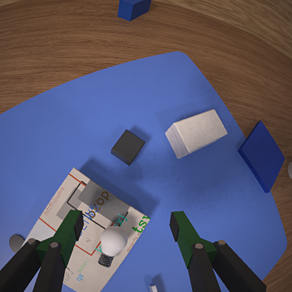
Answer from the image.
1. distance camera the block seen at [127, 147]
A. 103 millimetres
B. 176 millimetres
B.
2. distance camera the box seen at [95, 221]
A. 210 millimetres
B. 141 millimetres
B.
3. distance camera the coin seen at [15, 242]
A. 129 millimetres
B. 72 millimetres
A.
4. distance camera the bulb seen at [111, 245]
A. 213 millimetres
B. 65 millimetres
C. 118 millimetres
C.
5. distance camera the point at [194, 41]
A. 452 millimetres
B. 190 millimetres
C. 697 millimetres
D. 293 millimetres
D.
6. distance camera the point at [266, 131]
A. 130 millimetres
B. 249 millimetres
B.
